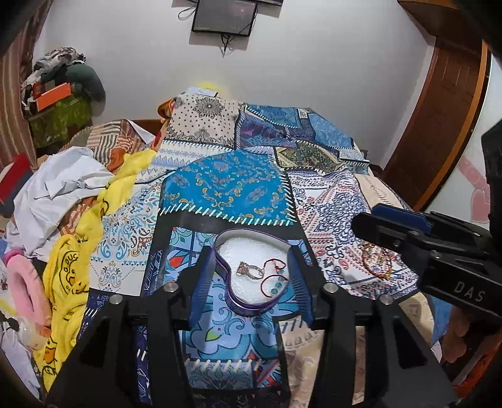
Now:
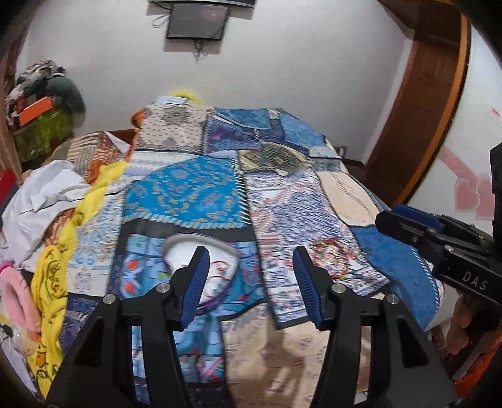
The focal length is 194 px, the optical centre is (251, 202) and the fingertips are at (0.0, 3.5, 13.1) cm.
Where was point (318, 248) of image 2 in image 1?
[366, 248]
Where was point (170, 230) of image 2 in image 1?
[216, 225]
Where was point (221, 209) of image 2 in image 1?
[268, 205]
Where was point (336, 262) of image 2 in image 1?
[380, 262]
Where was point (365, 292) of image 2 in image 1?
[407, 291]
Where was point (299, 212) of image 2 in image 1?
[345, 213]
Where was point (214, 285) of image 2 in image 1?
[271, 284]
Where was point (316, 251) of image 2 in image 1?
[363, 251]
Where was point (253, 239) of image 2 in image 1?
[303, 238]
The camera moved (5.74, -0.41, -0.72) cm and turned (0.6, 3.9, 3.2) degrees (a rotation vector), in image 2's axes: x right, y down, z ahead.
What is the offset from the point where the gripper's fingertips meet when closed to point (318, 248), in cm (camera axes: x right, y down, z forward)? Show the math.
Match in image 1: (366, 248)
Lens distortion: too large to triangulate
Estimated depth ≈ 25.5 cm
Right of the camera ≈ 9.5 cm
Down from the camera ≈ 6.5 cm
Offset = (right, down, depth) − fingertips = (9.5, 6.5, 25.5) − (0.0, 3.5, 13.1) = (9.5, 3.0, 12.4) cm
If I closed now, would that point be between the fingertips? no
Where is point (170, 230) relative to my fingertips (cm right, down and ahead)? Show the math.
Match in image 1: (216, 225)
Lens distortion: too large to triangulate
Estimated depth ≈ 26.9 cm
Right of the camera ≈ -12.2 cm
Down from the camera ≈ 4.2 cm
Offset = (right, down, depth) − fingertips = (-12.2, 4.2, 26.9) − (0.0, 3.5, 13.1) = (-12.2, 0.7, 13.8) cm
If I closed now, would that point be between the fingertips? no
